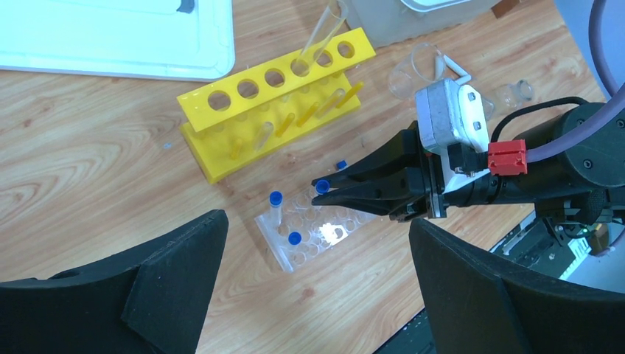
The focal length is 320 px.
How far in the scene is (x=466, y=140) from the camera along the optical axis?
0.620 feet

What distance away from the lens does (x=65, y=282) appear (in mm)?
65

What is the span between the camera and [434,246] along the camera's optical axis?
117 mm

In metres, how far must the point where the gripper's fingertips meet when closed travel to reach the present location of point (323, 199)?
0.162

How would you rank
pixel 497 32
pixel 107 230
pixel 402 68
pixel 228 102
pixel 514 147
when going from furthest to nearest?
pixel 497 32, pixel 402 68, pixel 107 230, pixel 228 102, pixel 514 147

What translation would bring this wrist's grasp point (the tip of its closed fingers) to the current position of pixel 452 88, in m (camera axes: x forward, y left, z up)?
(0.043, -0.082, 0.074)

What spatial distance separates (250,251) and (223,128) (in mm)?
151

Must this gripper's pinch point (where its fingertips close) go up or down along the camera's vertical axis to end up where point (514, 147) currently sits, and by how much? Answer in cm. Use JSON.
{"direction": "up", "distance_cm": 3.7}

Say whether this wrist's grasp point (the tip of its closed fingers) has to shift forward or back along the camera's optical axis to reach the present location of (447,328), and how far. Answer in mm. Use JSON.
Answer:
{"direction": "back", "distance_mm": 45}

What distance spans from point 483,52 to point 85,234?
2.175 feet

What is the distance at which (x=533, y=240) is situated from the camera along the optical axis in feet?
1.765

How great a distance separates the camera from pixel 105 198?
34.3 cm

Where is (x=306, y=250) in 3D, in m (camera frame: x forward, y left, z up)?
(0.399, 0.014, -0.088)

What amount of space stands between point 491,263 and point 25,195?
1.366 feet

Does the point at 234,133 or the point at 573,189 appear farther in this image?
the point at 234,133

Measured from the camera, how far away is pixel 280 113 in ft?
1.348

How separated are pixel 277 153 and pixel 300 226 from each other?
0.100m

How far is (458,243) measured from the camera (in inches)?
4.16

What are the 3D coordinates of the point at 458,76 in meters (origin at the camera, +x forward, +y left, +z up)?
(0.541, -0.239, 0.178)

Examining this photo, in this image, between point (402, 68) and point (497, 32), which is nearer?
point (402, 68)

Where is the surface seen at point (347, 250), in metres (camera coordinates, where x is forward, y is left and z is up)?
(0.427, -0.039, -0.094)

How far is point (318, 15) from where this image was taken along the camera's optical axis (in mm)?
469

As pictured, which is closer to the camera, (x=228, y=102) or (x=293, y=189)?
(x=228, y=102)

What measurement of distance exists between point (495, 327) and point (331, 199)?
0.775ft

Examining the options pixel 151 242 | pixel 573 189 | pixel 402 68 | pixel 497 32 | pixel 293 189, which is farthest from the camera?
pixel 497 32

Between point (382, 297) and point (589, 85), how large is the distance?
0.647 m

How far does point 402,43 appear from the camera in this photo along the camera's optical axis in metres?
0.514
